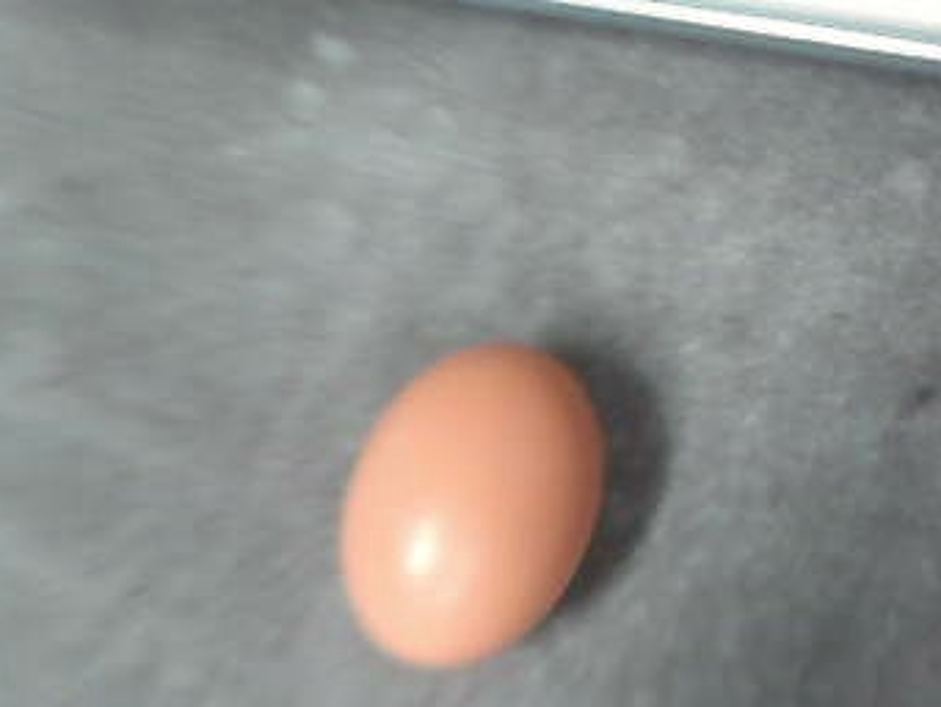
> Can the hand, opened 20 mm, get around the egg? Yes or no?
no
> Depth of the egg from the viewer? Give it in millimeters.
208 mm
